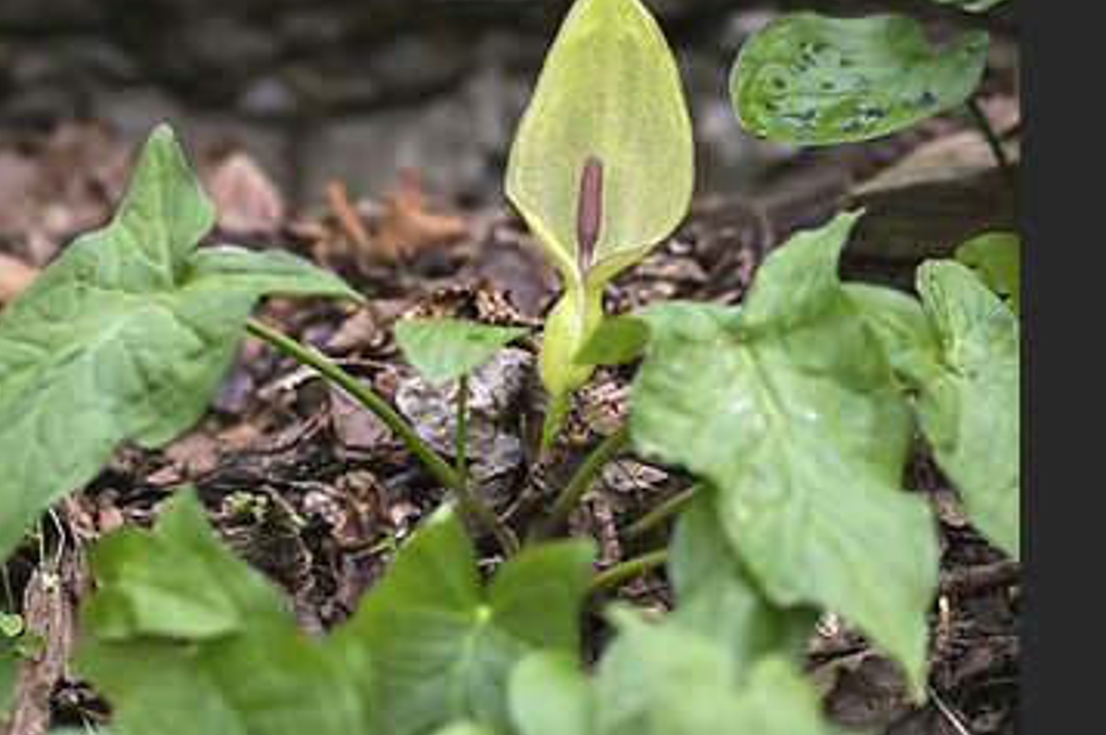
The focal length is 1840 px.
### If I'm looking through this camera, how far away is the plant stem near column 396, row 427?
66 centimetres

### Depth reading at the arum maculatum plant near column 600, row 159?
67 centimetres

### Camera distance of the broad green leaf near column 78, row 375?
59 centimetres

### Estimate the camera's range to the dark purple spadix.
66 centimetres

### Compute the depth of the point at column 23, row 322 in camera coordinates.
61 centimetres

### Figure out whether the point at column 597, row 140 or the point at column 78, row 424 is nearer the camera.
the point at column 78, row 424

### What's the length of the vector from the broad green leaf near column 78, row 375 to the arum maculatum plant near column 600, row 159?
21 centimetres

